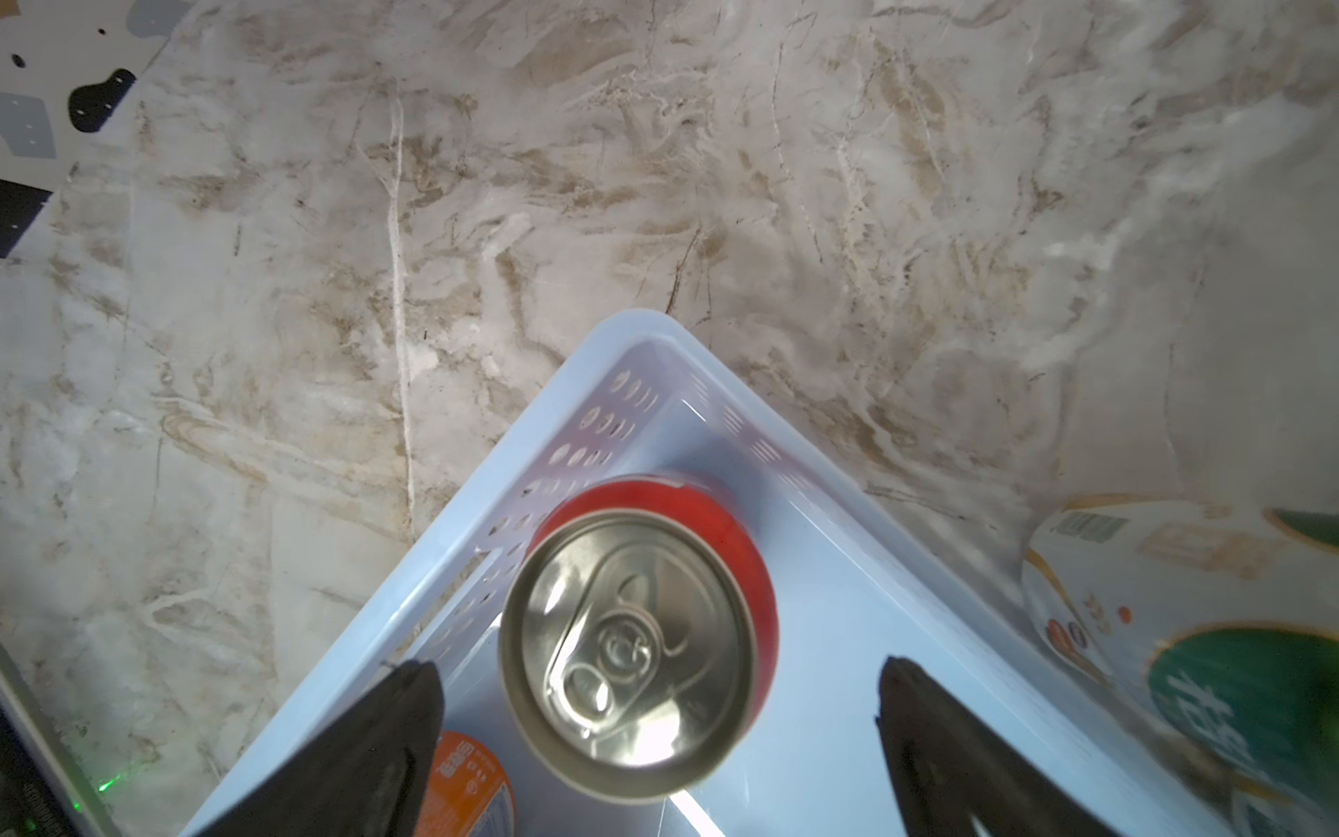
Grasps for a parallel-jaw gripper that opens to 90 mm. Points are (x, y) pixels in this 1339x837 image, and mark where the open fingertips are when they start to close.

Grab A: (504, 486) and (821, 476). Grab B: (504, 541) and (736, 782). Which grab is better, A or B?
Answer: B

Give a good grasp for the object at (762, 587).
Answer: [[529, 506], [799, 692]]

